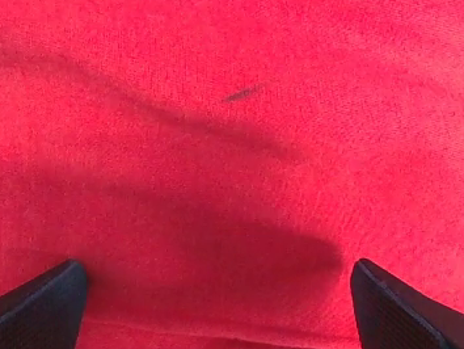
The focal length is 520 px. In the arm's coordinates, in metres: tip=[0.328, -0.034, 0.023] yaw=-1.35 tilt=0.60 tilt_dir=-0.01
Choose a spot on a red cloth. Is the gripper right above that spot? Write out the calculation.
Red cloth: at (211, 95)
Where the gripper would land: (212, 262)
Gap right in the image ≈ 0.001 m
Gap up in the image ≈ 0.050 m
Image right, in the arm's axes = (cos(yaw), sin(yaw)) = (cos(-1.35), sin(-1.35)) = (0.219, -0.976)
Image up, in the arm's axes = (-sin(yaw), cos(yaw)) = (0.976, 0.219)
Move = gap right × image right + gap up × image up = 0.001 × (0.219, -0.976) + 0.050 × (0.976, 0.219) = (0.049, 0.010) m
Goal = tip + move = (0.328, -0.034) + (0.049, 0.010) = (0.377, -0.024) m
Length of the move = √(0.049² + 0.010²) = 0.050 m
Lined up (within 0.02 m)? 0.050 ≥ 0.02, so no
